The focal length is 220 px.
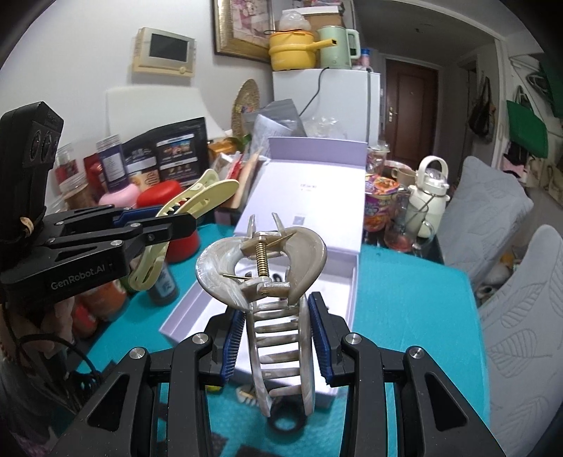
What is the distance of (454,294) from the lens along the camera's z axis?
283 mm

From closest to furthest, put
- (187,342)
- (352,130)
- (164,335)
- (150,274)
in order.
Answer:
(187,342) < (150,274) < (164,335) < (352,130)

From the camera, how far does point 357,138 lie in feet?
2.856

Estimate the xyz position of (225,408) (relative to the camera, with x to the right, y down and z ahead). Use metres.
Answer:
(-0.061, 0.201, 0.195)

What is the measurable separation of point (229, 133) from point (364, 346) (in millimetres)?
744

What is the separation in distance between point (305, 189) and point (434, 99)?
3733 mm

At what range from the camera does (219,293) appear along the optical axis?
80 mm

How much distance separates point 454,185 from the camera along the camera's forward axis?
170.4 centimetres

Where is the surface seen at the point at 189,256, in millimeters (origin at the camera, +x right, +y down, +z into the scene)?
(-182, 36, 428)

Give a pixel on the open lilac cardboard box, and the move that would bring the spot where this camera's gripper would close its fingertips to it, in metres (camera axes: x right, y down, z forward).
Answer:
(183, 324), offset (-0.134, 0.085, 0.142)

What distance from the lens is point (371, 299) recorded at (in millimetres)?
314

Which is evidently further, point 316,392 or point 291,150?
point 291,150

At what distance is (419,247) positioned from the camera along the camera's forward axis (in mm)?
386

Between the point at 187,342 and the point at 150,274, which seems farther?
the point at 150,274

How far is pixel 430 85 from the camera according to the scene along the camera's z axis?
2.118 m

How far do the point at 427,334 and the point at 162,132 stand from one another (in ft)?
2.034

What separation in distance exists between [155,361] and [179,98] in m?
0.709

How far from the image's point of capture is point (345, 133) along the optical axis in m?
0.671
